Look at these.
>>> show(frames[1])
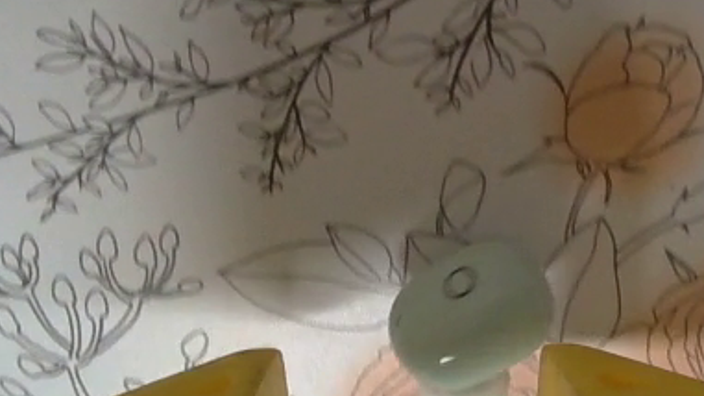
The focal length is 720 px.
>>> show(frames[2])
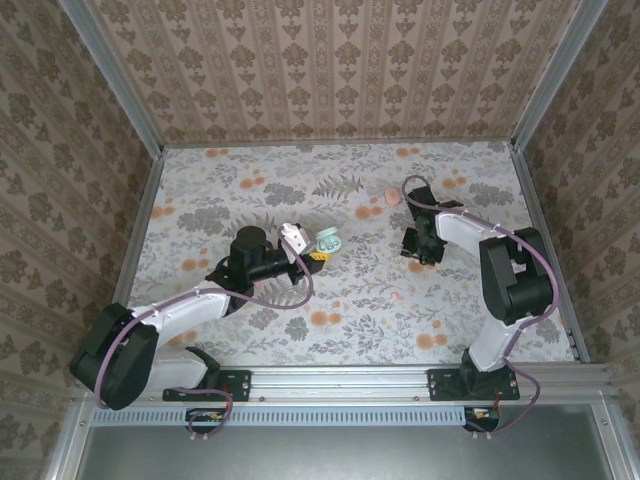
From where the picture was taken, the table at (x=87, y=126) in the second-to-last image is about 0.097 m away.
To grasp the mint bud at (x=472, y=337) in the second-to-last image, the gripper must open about 0.017 m.
